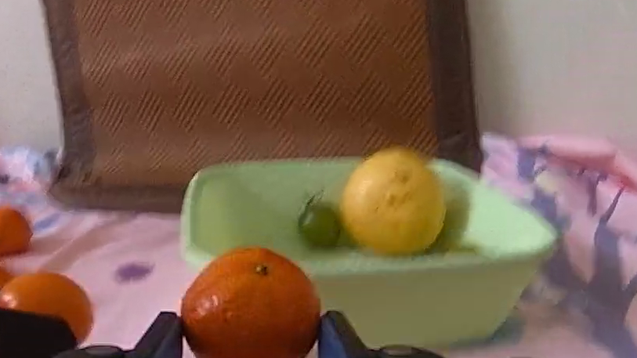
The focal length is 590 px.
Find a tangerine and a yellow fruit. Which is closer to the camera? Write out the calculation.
Tangerine: at (250, 312), depth ≈ 13.9 cm
Yellow fruit: at (393, 195), depth ≈ 33.3 cm
Compare the depths: 13.9 < 33.3
Closer: tangerine
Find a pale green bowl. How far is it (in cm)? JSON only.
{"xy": [454, 294], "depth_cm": 23.6}
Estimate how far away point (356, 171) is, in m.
0.357
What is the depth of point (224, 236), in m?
0.352
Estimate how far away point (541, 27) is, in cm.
45.3
